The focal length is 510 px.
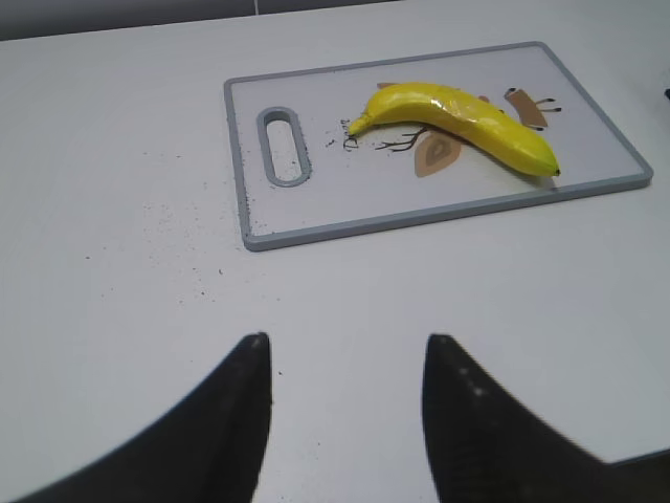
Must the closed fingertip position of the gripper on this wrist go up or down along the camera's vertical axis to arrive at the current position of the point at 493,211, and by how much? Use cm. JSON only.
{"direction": "up", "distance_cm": 5.4}

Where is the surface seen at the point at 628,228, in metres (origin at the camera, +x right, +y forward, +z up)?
(0.235, 0.419, 0.006)

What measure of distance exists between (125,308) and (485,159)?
1.071 ft

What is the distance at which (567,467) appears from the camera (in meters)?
0.07

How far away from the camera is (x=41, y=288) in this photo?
0.40 meters

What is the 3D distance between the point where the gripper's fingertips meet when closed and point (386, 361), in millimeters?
242

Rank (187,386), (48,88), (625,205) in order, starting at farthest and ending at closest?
(48,88), (625,205), (187,386)

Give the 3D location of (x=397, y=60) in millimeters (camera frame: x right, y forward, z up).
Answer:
(65, 565, 193)

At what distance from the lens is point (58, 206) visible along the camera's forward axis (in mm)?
452

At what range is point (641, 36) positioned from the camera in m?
0.59

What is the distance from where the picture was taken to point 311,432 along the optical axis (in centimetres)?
32.6

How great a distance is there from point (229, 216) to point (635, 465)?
1.107 feet

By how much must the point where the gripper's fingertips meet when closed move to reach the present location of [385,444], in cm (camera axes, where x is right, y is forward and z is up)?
(2.8, 19.9, -9.6)

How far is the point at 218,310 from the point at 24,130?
0.31 m

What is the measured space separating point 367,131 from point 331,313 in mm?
198

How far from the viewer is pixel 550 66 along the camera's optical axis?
1.812 ft

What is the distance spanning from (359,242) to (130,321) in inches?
7.23

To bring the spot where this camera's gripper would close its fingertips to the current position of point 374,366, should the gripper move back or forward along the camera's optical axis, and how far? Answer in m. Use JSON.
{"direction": "forward", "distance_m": 0.231}

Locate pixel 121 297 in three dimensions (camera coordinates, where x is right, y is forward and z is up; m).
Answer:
(-0.164, 0.393, -0.046)

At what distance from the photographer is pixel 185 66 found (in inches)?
22.82

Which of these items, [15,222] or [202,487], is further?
[15,222]

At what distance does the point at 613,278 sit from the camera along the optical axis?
390 mm

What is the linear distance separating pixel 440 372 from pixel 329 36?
572 millimetres

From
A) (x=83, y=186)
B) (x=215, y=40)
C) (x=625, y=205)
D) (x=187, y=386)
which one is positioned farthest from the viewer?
(x=215, y=40)

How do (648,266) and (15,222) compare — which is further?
(15,222)

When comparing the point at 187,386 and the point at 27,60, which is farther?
the point at 27,60

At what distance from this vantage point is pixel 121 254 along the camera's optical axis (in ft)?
1.37
